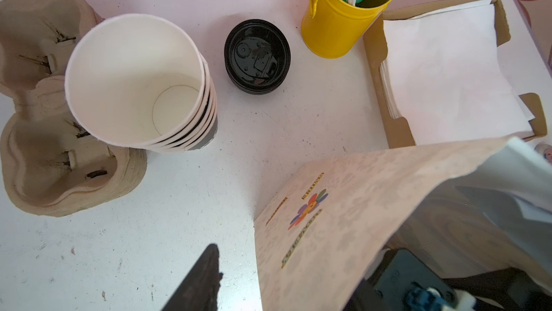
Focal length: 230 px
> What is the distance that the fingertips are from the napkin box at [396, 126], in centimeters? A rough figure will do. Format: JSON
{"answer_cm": 31}
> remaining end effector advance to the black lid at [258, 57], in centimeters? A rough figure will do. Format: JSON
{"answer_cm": 27}
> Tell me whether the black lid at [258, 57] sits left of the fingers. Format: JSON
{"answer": true}
